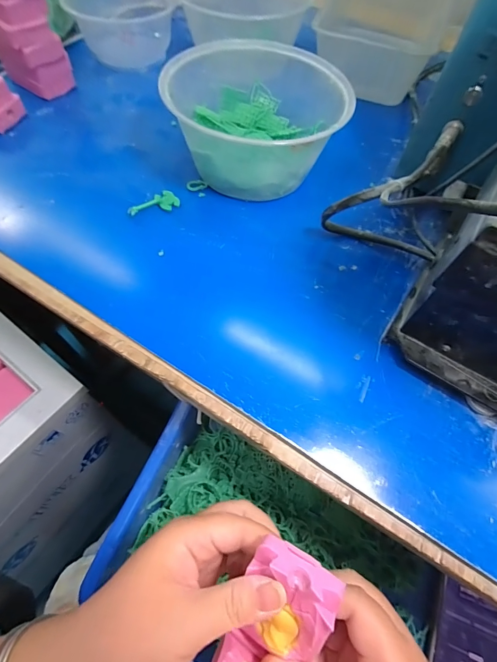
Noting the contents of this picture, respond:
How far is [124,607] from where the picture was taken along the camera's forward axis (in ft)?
0.549

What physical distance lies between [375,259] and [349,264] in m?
0.026

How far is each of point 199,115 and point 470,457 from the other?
0.375 meters

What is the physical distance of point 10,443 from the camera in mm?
369

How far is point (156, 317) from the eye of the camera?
0.276 meters

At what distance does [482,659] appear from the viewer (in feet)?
0.933

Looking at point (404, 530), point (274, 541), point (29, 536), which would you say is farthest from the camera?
point (29, 536)

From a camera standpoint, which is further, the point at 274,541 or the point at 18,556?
the point at 18,556

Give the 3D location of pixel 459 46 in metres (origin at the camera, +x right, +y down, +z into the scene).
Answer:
(0.152, -0.205, 0.249)

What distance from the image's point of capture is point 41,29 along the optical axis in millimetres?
357

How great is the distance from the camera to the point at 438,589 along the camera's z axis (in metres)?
0.306

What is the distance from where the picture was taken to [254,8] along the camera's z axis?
44.1 centimetres

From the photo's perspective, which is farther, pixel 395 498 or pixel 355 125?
pixel 355 125

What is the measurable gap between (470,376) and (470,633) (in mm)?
231

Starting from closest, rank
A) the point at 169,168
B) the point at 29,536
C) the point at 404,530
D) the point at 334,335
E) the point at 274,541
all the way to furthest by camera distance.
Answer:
the point at 274,541 < the point at 404,530 < the point at 334,335 < the point at 169,168 < the point at 29,536

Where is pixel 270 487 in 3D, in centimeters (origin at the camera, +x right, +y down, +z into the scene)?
(2.1, 14.9, 32.8)

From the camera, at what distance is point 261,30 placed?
1.414 feet

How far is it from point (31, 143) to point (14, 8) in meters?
0.115

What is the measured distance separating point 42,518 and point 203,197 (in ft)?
1.722

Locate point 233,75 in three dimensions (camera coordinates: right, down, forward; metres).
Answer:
(-0.016, -0.269, 0.364)

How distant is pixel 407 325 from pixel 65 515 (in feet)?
2.076

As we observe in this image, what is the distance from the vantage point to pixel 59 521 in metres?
0.583

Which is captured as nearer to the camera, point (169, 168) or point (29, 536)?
point (169, 168)
